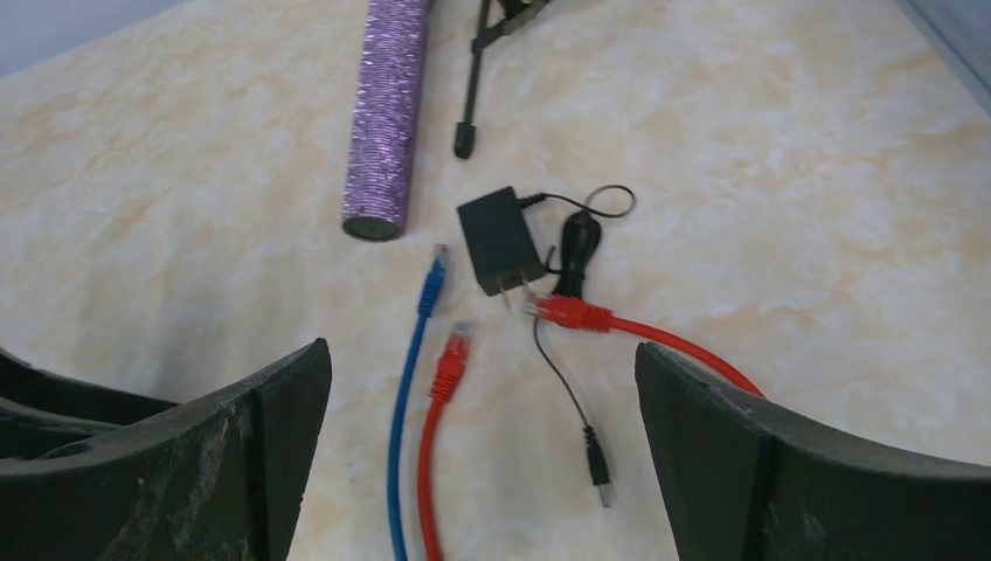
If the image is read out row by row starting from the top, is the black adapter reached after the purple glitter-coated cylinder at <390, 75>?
yes

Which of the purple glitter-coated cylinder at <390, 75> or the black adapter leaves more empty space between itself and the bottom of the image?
the purple glitter-coated cylinder

